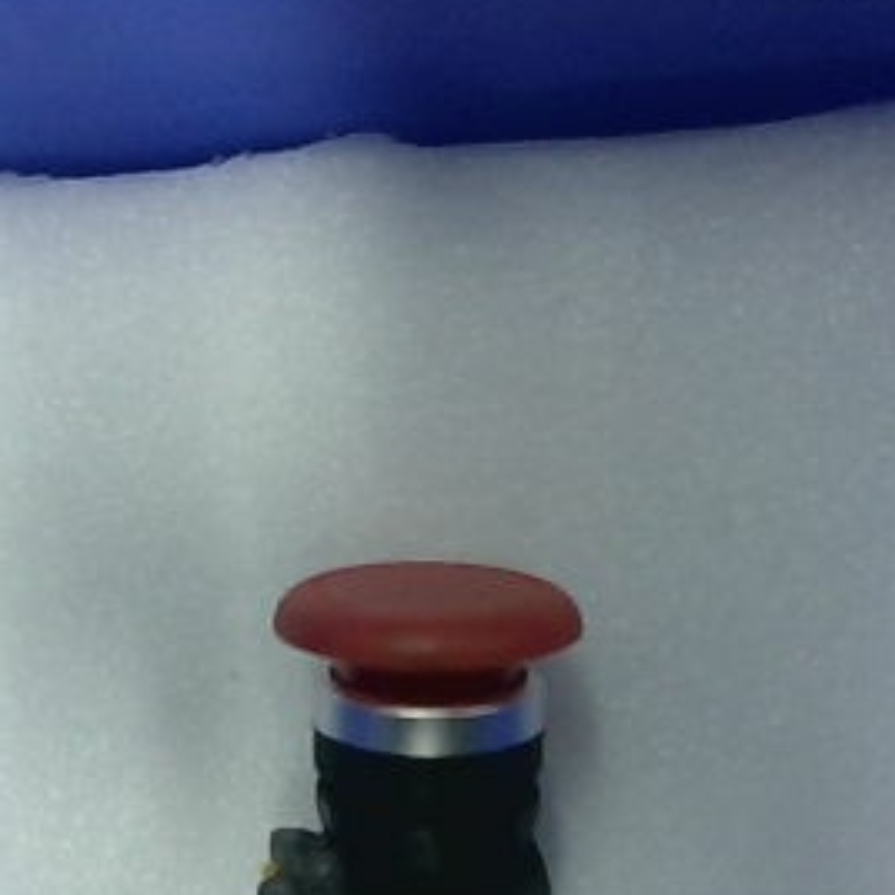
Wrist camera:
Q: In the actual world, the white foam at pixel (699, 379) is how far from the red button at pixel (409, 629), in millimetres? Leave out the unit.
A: 60
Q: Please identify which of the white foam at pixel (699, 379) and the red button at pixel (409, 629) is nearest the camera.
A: red button
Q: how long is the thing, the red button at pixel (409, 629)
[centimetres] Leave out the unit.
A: 3.6
